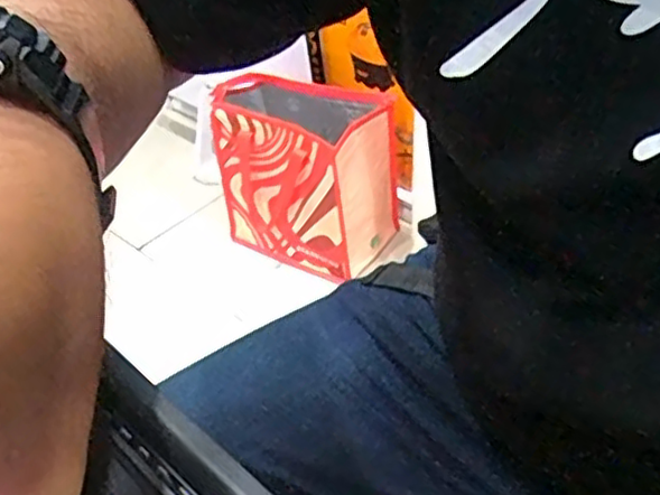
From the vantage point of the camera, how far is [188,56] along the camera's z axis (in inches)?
12.61

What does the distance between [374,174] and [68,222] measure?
118.6cm

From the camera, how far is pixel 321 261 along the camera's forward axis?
1357 mm

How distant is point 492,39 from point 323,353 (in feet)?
0.957

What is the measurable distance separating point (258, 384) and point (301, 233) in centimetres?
85.7

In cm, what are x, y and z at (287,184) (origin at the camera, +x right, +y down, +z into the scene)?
(-7.5, -11.1, 129.8)

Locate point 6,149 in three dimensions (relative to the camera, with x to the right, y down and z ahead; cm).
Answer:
(-6.4, -1.9, 14.5)

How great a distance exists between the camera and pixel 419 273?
1.719 feet

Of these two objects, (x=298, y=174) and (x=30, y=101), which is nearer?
(x=30, y=101)

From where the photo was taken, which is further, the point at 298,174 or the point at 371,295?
the point at 298,174

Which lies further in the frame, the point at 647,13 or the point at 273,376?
the point at 273,376

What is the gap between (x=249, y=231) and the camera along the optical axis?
140.8 cm

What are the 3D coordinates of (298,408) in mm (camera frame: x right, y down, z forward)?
(-21, 108, 495)

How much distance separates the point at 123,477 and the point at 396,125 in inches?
47.93

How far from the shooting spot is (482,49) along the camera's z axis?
0.887ft

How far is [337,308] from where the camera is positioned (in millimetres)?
535

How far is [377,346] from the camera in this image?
496mm

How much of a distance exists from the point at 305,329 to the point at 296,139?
28.77 inches

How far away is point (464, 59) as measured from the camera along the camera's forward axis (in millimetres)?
276

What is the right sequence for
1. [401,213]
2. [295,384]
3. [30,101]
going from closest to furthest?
[30,101]
[295,384]
[401,213]

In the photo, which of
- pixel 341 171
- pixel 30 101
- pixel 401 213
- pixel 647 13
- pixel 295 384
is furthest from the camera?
pixel 401 213

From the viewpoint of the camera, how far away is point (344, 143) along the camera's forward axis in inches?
47.09

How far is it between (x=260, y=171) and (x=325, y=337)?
839 millimetres
